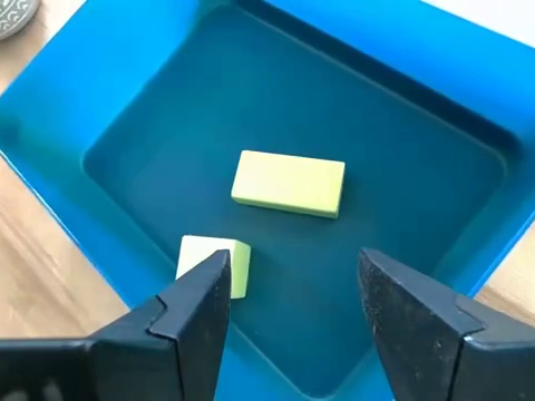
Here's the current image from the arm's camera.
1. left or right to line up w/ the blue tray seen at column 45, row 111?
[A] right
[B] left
B
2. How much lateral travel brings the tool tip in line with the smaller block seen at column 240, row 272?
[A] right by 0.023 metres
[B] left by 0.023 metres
B
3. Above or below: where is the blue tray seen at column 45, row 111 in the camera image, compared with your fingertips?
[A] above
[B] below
A
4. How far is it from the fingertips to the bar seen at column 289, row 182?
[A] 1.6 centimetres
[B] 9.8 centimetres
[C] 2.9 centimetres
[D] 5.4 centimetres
B
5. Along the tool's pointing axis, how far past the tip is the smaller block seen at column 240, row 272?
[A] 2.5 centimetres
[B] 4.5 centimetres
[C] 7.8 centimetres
C
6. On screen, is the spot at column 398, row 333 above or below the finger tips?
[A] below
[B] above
A
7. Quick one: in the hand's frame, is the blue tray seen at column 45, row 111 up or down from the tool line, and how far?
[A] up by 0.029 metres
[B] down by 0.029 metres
A
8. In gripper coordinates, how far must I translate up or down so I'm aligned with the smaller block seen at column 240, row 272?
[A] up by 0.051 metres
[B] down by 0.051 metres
B
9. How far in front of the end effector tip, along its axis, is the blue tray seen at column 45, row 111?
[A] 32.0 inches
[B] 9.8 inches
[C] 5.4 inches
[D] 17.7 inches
C
